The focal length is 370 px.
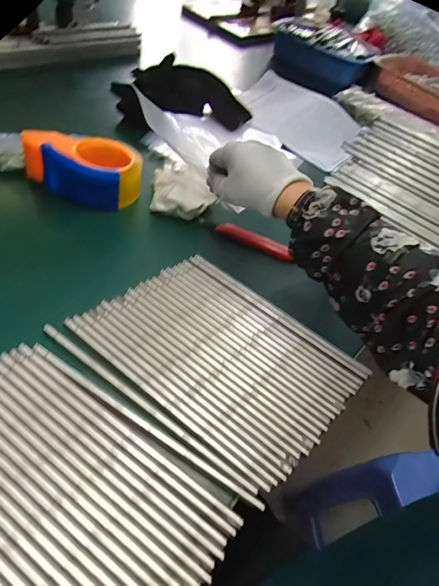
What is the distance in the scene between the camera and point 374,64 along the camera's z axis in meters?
0.899

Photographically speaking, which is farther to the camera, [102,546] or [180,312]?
[180,312]

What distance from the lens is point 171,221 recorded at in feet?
1.671

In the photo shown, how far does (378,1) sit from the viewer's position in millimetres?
1063

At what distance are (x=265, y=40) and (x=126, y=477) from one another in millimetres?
1087

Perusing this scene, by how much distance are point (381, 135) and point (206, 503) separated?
2.107 ft

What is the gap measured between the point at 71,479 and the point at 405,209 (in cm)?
58.0

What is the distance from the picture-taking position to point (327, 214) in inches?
13.12

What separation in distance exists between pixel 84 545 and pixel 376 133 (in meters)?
0.708

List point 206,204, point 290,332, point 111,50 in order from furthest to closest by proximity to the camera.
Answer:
point 111,50 > point 206,204 > point 290,332

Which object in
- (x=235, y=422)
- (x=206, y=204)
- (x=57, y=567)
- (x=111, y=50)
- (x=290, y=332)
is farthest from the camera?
(x=111, y=50)

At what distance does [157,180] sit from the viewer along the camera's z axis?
0.526 metres

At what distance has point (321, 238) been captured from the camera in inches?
13.39

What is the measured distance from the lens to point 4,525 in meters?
0.259

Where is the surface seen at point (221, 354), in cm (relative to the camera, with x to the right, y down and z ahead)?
(0.2, 6.3, 38.2)

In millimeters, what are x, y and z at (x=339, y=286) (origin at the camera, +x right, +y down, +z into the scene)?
(119, -6, 370)

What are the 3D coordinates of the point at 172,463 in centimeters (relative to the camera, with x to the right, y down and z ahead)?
(-3.9, 14.0, 30.6)

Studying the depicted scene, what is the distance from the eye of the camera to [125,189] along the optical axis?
1.606 ft

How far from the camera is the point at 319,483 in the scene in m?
0.868

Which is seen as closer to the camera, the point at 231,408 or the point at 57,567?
the point at 57,567

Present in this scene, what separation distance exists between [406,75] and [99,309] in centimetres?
89.9

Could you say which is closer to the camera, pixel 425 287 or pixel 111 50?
pixel 425 287

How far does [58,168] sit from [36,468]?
1.155ft
